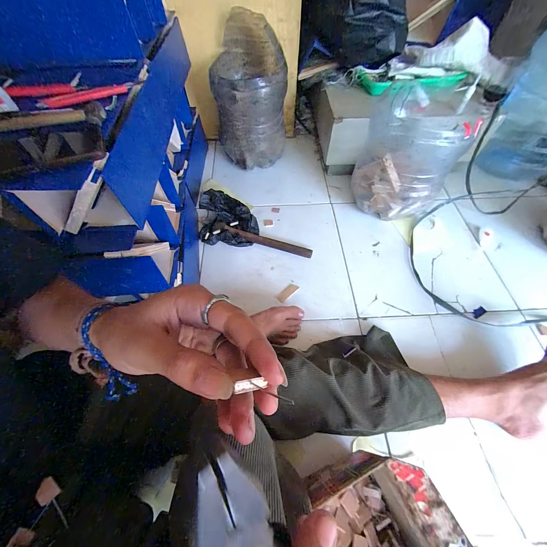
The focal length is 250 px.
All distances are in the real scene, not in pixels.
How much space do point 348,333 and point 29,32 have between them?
84.2cm

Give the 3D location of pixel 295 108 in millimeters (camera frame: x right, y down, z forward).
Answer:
(84, -609, 933)

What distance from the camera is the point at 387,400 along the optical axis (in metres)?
0.444

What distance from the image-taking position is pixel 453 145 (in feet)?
1.849

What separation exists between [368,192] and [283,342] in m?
0.494

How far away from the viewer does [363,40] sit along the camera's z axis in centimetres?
73.4

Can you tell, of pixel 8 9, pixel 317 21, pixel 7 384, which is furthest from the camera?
pixel 317 21

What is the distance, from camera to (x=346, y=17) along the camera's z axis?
2.238 feet

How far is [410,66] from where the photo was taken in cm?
74.3

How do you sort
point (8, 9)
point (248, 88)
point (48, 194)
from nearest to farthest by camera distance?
point (48, 194)
point (8, 9)
point (248, 88)

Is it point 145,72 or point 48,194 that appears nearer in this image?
point 48,194

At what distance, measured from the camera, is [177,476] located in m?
0.339

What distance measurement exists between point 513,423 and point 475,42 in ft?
3.115

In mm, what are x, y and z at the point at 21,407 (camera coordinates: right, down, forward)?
(-320, 171, 316)

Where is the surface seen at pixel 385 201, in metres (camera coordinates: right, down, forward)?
(0.312, -0.198, 0.696)

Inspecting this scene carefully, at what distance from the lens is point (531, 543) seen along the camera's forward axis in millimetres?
396

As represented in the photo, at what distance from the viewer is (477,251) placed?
0.701 metres

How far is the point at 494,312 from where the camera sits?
60.1cm

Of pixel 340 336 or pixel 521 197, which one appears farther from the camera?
pixel 521 197

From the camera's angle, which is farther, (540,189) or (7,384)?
(540,189)

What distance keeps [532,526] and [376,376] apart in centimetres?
33.3

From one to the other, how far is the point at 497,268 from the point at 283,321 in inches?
23.87

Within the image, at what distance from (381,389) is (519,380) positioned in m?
0.249
